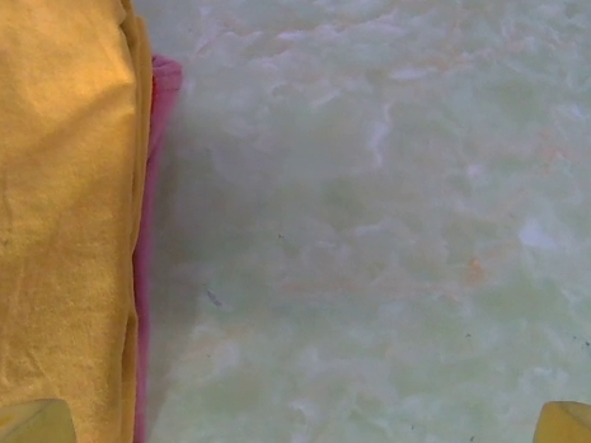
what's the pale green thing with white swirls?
a marbled surface
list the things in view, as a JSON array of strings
["yellow-orange folded cloth", "pink cloth", "marbled green surface", "gripper fingertips"]
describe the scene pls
A wrist or gripper camera is looking down at a pale green marbled surface with a few dark specks on it. Folded fabric lies along the left side, yellow-orange on top with some pink showing at its edge. The tips of the gripper show in the bottom corners.
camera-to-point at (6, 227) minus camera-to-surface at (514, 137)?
-119 mm.
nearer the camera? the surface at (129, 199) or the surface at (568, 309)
The surface at (129, 199).
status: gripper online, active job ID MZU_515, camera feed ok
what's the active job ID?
The active job ID is MZU_515.
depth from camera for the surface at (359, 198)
261 mm.
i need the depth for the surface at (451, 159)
277 mm.
